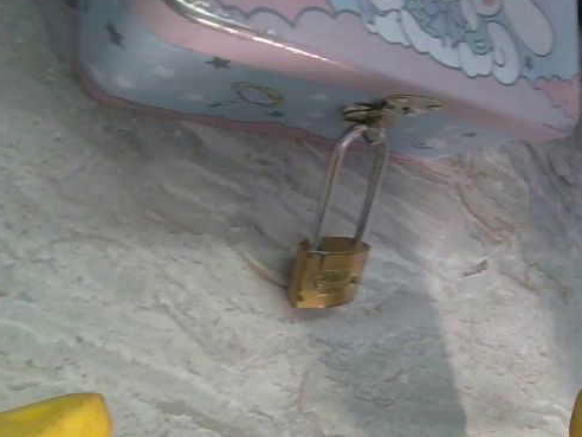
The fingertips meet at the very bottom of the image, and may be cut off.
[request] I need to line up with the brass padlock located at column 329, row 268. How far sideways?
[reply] 0.3 cm left
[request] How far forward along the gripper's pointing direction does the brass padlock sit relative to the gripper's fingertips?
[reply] about 8.6 cm
